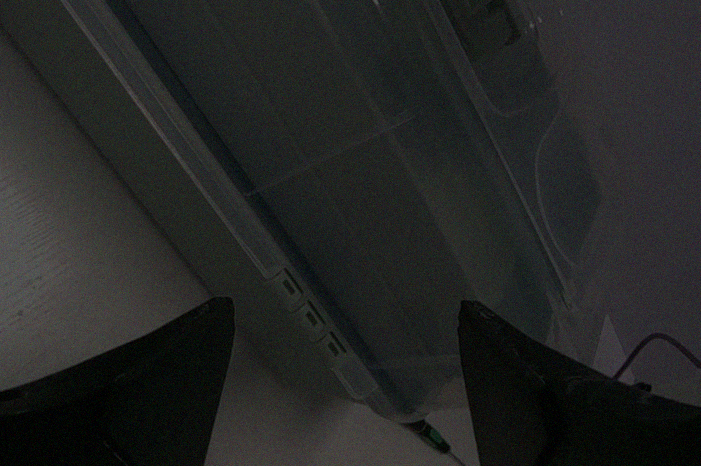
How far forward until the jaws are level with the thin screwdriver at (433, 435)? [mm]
72 mm from the fingertips.
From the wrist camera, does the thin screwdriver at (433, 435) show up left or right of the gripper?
Going by the photo, right.
